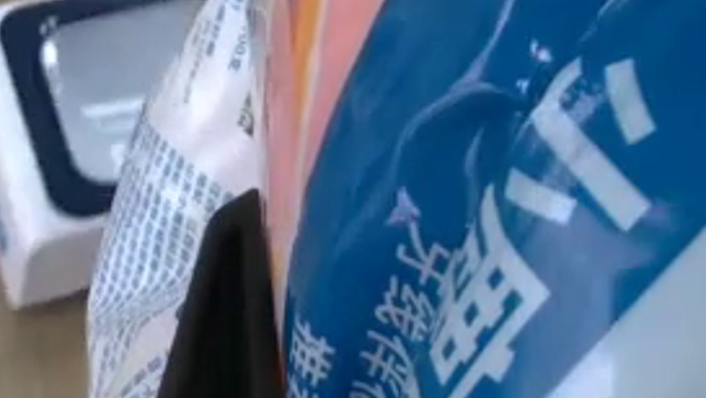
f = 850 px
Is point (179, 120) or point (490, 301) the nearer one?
point (490, 301)
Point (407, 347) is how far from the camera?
~7.0 cm
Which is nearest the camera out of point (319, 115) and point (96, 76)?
point (319, 115)
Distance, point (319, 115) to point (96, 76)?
~21.8 cm
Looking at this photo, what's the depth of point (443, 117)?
~6.6 cm
